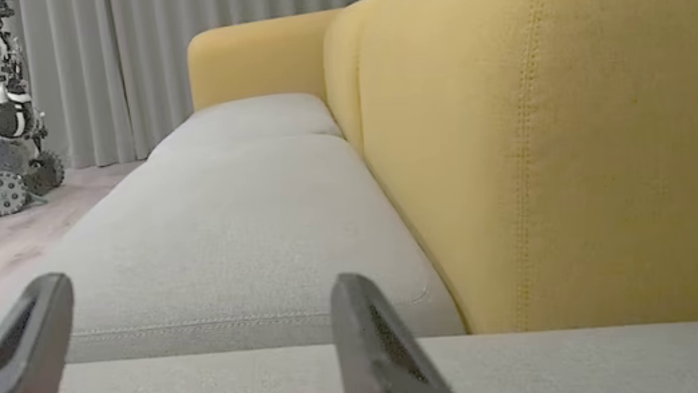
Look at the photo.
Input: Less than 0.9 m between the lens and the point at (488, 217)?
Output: Yes.
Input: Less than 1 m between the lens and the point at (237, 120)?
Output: No.
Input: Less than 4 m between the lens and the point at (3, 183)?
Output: Yes.
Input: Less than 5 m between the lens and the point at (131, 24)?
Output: Yes.
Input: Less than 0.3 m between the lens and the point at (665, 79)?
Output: No.
